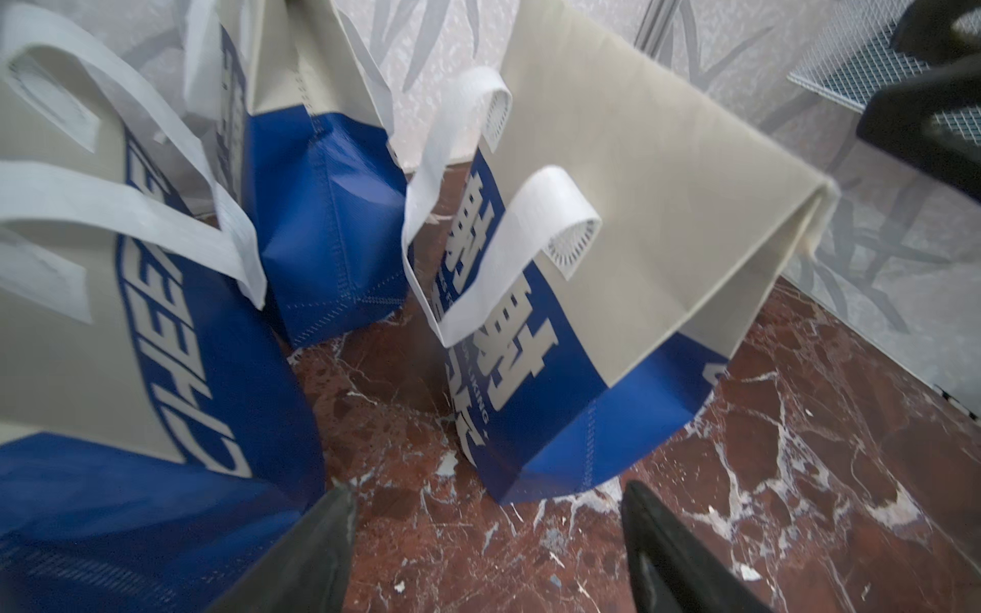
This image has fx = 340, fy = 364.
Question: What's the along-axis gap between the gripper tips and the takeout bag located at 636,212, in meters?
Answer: It's 0.048 m.

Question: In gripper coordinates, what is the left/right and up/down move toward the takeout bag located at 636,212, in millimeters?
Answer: Move the gripper 47 mm right and 63 mm up.

